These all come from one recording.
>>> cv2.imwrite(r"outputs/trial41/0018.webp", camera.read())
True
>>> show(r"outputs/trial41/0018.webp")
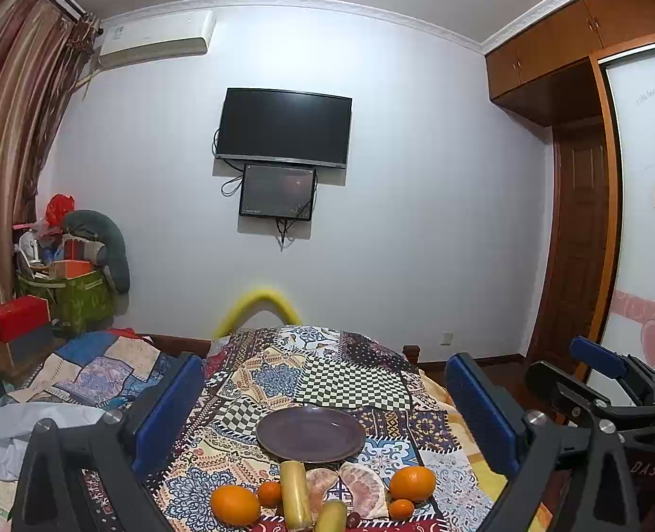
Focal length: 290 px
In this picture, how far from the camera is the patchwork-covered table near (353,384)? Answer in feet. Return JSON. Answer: {"value_ft": 2.3}
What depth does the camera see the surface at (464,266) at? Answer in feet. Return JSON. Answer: {"value_ft": 6.0}
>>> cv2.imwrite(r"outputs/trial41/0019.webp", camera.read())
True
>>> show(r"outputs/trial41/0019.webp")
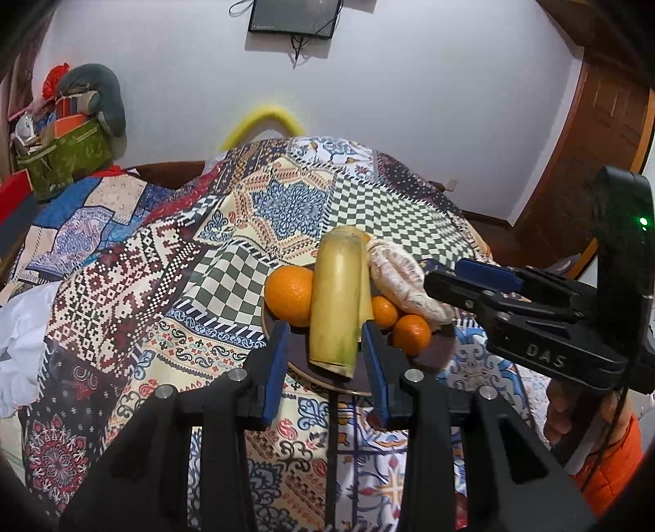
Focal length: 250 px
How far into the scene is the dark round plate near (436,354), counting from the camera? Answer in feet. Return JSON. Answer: {"value_ft": 0.7}
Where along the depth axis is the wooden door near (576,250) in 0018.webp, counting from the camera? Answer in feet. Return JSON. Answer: {"value_ft": 5.1}
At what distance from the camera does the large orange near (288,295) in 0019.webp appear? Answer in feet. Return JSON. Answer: {"value_ft": 0.7}
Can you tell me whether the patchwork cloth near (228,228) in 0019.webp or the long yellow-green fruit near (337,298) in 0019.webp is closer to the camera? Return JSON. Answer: {"value": "long yellow-green fruit"}
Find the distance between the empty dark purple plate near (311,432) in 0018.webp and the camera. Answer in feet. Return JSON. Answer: {"value_ft": 1.5}
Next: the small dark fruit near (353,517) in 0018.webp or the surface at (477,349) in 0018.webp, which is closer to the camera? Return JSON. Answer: {"value": "small dark fruit near (353,517) in 0018.webp"}
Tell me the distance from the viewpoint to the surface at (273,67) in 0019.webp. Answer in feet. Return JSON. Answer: {"value_ft": 3.1}
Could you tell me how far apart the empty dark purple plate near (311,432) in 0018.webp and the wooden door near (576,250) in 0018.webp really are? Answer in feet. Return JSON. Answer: {"value_ft": 7.1}
